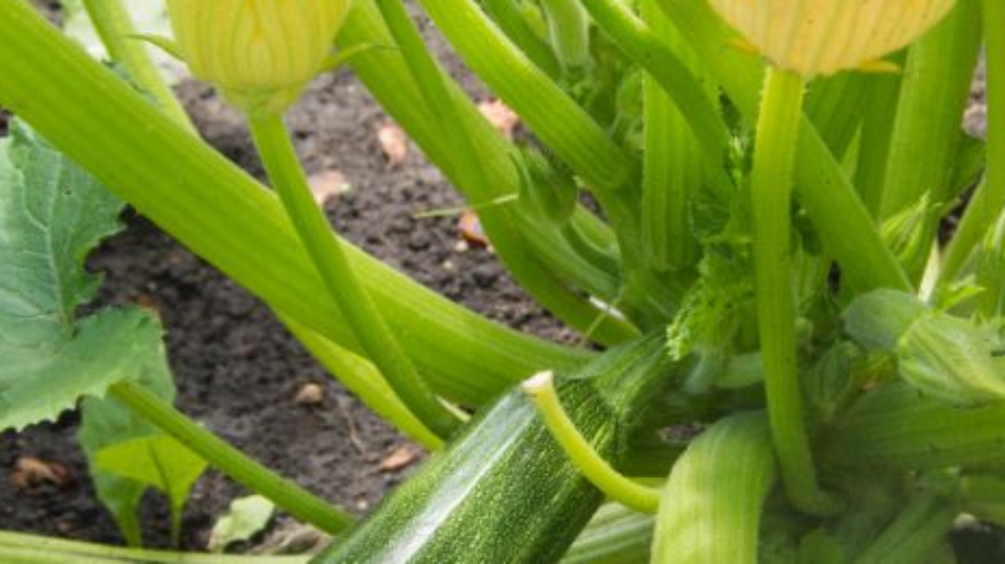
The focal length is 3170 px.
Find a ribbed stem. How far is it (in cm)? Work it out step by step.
Location: (344, 275)
Opposite edges: (247, 113), (439, 437)
Span in the image = sqrt((439 - 247)^2 + (437 - 113)^2) = 377 px
Actual span ≈ 7.6 cm
Distance = focal length * actual span / span in the image = 3170 * 7.6 / 377 = 63.9 cm
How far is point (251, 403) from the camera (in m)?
0.827
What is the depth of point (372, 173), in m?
0.883
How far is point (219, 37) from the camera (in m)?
0.576
